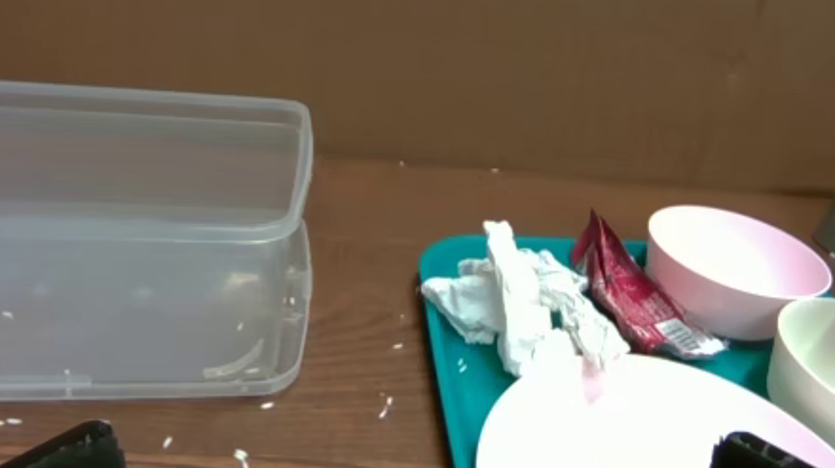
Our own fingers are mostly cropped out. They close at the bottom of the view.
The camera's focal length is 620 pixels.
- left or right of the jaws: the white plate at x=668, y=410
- Right.
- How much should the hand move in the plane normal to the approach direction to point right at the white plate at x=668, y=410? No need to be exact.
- 13 centimetres to the right and 15 centimetres down.
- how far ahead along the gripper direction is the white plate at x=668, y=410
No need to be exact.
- 18 centimetres.
